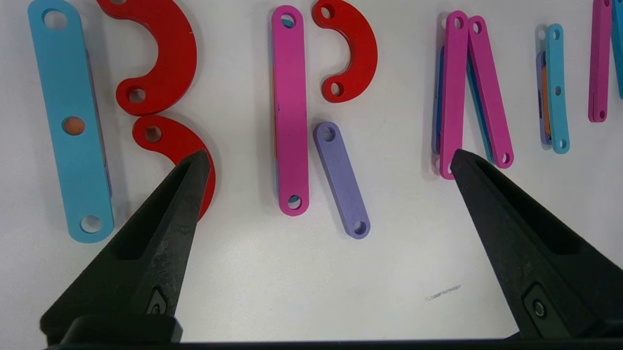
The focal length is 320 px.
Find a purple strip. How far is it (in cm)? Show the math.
Position in the image: (340, 180)
Endpoints: (322, 122), (361, 239)
Span in the image = sqrt((361 - 322)^2 + (239 - 122)^2) = 123 px
Physical span ≈ 8.8 cm
Depth = focal length * physical span / span in the image = 320 * 8.8 / 123 = 22.9 cm
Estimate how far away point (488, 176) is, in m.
0.100
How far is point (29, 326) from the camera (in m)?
0.163
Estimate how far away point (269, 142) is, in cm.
20.5
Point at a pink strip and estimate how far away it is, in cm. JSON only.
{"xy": [290, 111], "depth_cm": 19.7}
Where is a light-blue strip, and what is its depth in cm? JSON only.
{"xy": [73, 121], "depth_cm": 15.7}
